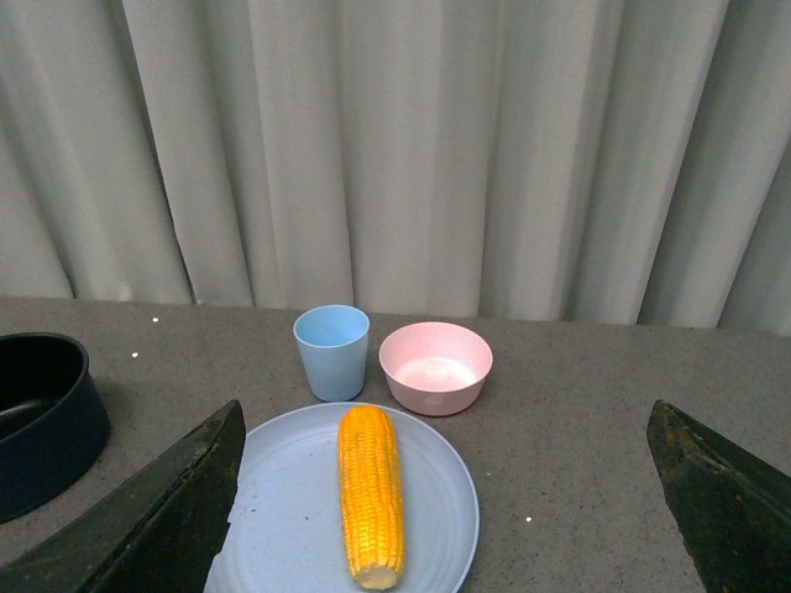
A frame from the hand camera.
Q1. The plate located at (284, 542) - right of the hand or not? Format: JSON
A1. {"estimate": false}

Q2. Horizontal alignment with the corn requires moving which way, left or right? Format: JSON
A2. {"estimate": "left"}

Q3. How far must I push the gripper forward so the fingertips line up with the plate in inches? Format: JSON
A3. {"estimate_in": 6.4}

Q4. Forward distance along the gripper's pointing direction, fingertips to the corn in inches? Format: JSON
A4. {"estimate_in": 7.7}

